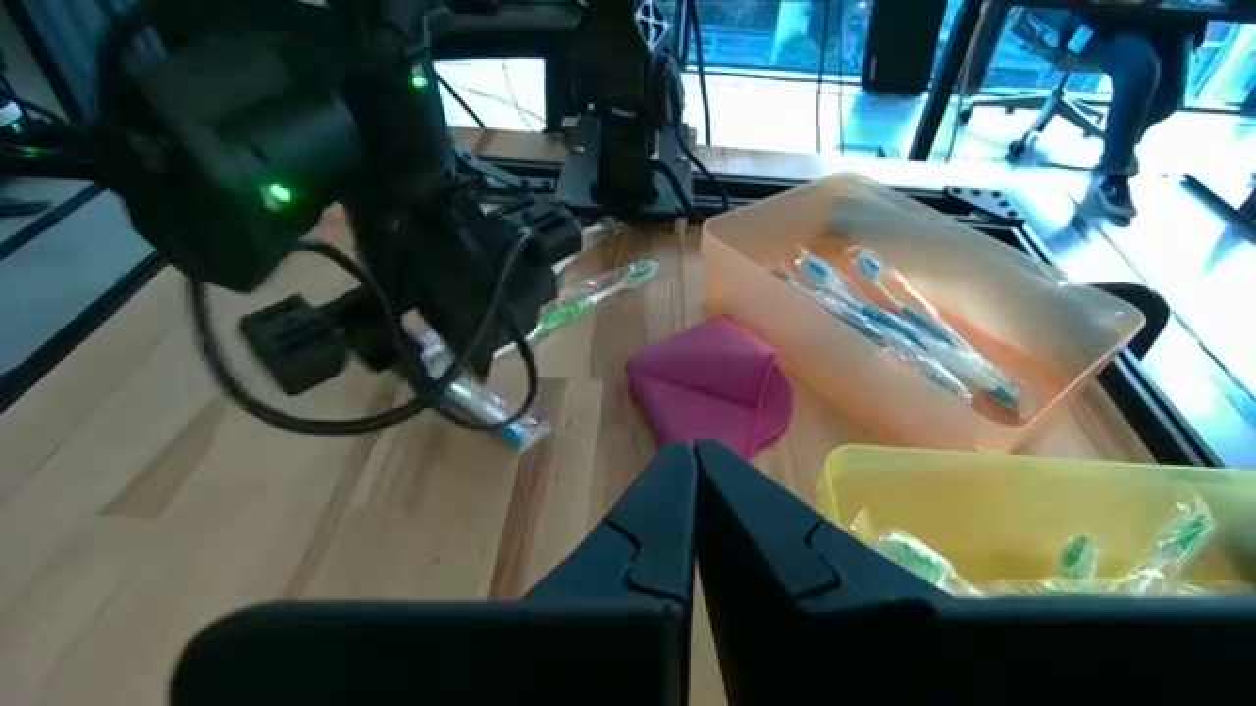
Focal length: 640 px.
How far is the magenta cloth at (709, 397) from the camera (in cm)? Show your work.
True size ≈ 9.1 cm
Edge pixels: (650, 425), (778, 365)
Apparent size = sqrt((778 - 650)^2 + (425 - 365)^2) = 141 px
Depth = focal length * true size / apparent size = 640 * 9.1 / 141 = 41.3 cm
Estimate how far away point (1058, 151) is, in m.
3.286
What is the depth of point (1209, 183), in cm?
299.7
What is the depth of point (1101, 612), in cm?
3.4
